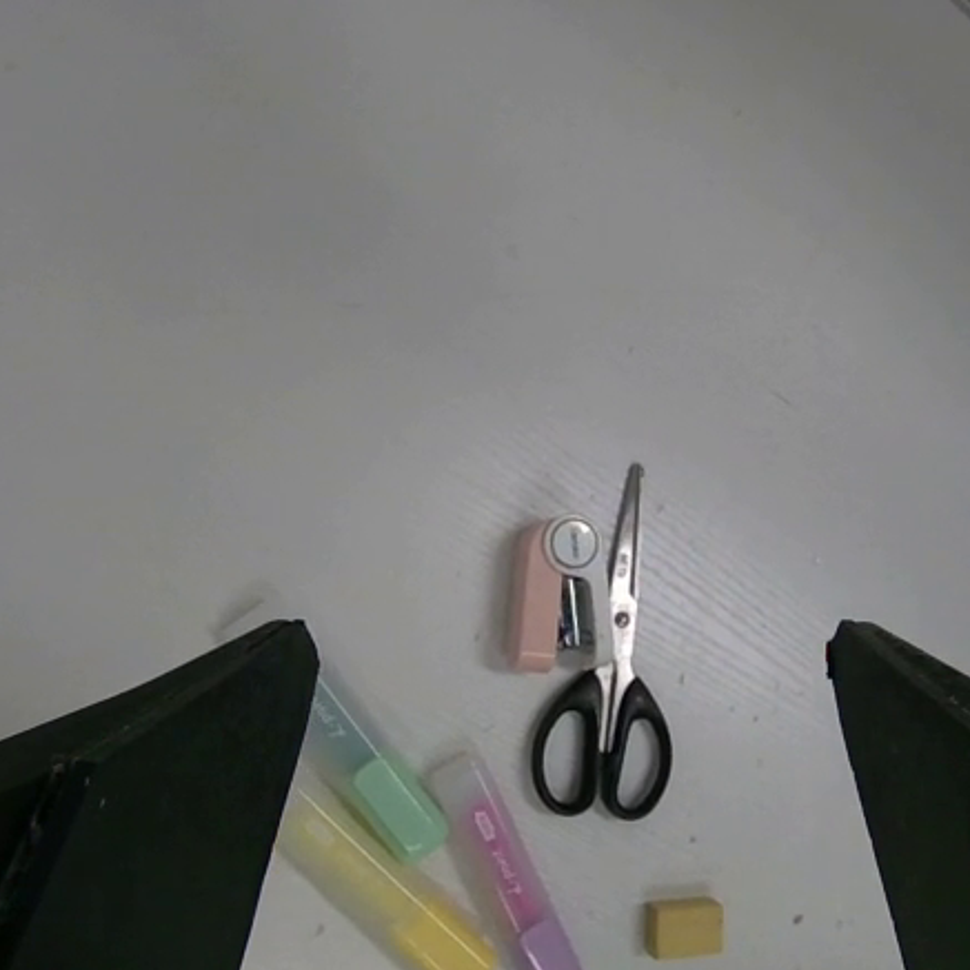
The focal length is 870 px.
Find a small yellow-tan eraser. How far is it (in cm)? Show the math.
Location: (680, 926)
Opposite edges: (684, 900), (684, 957)
Apparent size = 957 - 900 = 57 px
Real size ≈ 2.4 cm
Depth = focal length * real size / apparent size = 870 * 2.4 / 57 = 36.6 cm
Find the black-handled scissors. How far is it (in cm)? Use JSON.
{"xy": [611, 700], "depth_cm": 38.2}
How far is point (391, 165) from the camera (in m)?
0.366
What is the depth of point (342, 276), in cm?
35.5
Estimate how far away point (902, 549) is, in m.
0.451
